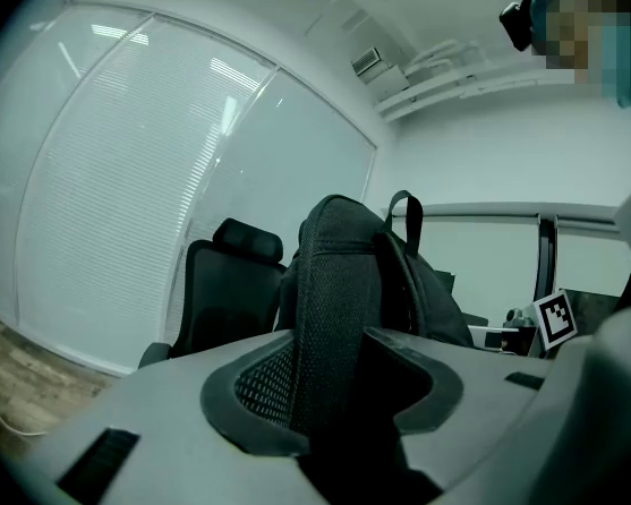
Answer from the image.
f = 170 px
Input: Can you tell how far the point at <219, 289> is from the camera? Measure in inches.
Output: 30.3
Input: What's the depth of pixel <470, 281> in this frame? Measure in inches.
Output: 38.3
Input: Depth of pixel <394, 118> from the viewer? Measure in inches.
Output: 61.0
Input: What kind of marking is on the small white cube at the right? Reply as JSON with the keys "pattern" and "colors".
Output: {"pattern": "square fiducial marker", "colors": ["black", "white"]}
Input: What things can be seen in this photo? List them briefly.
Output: Black backpack, black office chair, light-coloured table, window blinds, marker cube
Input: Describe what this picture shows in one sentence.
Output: A wide-angle view of an office shows a black backpack standing upright on a light table, with a black office chair and blind-covered glass panels behind it.
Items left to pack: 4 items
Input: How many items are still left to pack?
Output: There are 4 items left to pack.
